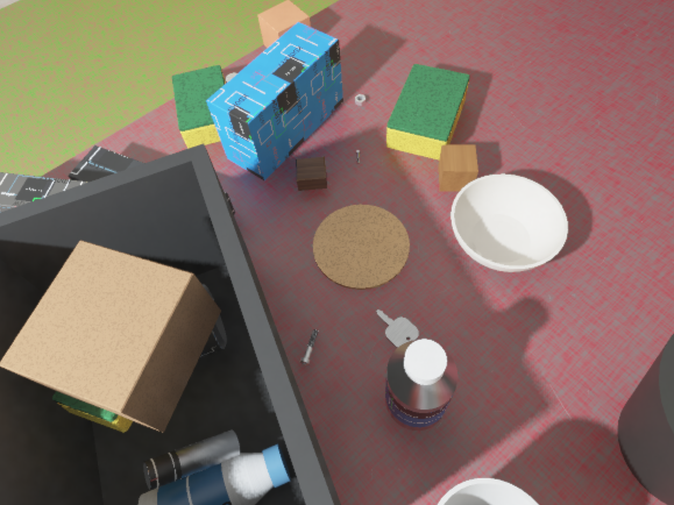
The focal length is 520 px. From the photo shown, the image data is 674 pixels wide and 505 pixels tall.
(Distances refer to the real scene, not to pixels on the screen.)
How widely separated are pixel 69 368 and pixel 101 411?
59 millimetres

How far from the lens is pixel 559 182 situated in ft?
1.933

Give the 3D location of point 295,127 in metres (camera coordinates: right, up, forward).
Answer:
(-0.049, 0.148, 0.608)

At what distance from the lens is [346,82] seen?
2.263 feet

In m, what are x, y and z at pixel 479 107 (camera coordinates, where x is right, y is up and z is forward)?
(0.179, 0.184, 0.652)

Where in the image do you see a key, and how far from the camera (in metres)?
(398, 329), 0.511 metres

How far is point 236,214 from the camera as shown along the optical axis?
1.950ft

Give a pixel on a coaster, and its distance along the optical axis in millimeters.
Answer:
(361,247), 559 millimeters

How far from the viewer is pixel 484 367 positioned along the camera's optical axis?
0.493 metres

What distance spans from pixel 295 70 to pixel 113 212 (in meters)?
0.256

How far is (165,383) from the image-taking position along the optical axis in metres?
0.364

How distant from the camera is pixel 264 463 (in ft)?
1.403

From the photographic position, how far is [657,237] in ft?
1.795

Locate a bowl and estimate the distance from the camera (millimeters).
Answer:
(509,222), 562 millimeters

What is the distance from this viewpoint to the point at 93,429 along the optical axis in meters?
0.483

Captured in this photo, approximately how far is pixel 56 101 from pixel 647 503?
6.239 ft

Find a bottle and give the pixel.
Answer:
(208, 496)
